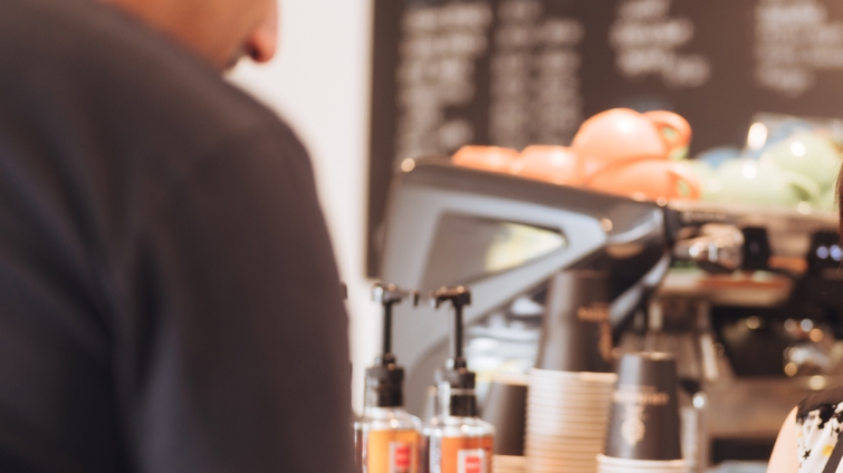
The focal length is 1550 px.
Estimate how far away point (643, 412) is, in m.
1.855
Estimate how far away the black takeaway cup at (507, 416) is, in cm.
202.9
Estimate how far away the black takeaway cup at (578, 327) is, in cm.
202.1
